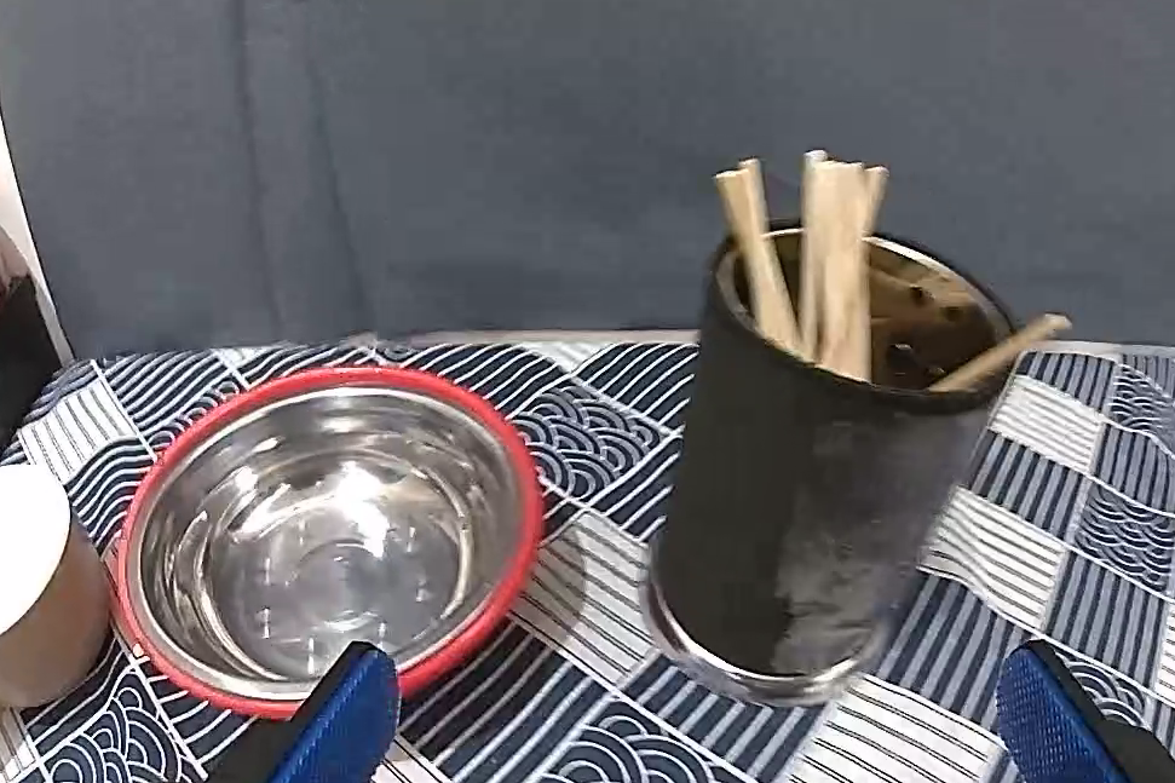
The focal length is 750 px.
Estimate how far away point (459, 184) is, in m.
0.372
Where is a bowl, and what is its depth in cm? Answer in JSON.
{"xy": [337, 506], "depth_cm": 30.5}
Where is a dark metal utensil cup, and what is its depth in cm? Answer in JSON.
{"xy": [814, 484], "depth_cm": 21.6}
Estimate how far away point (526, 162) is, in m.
0.371
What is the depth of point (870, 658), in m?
0.308
